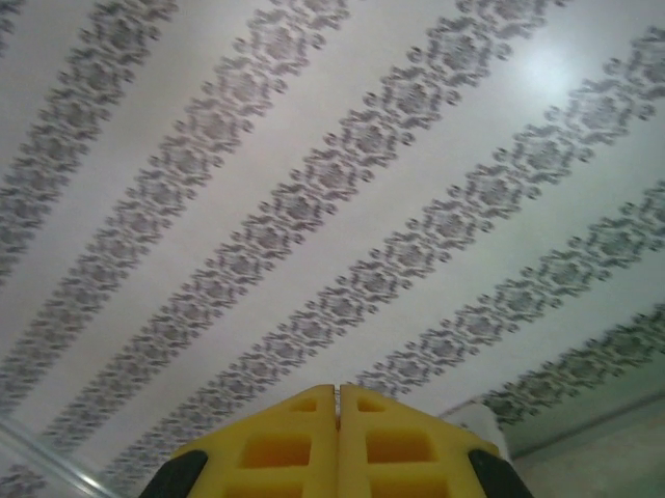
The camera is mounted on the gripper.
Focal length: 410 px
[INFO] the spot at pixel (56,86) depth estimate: 48.0 centimetres
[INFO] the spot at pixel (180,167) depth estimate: 49.9 centimetres
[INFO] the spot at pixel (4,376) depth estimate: 72.8 centimetres
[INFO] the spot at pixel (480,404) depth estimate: 55.7 centimetres
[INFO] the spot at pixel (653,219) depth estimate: 42.6 centimetres
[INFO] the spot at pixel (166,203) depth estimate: 52.4 centimetres
